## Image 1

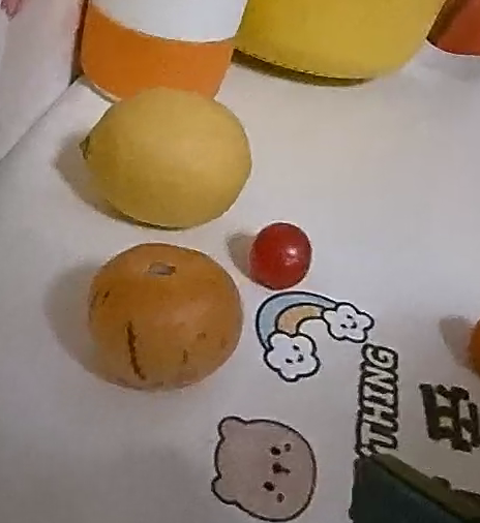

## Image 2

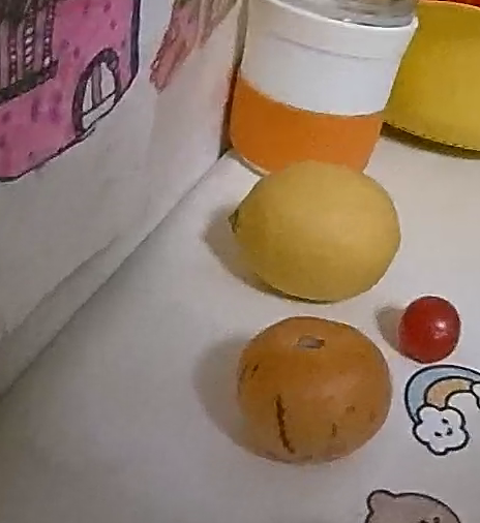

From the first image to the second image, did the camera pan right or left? left
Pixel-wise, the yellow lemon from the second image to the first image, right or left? left
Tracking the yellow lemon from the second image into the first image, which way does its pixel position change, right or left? left
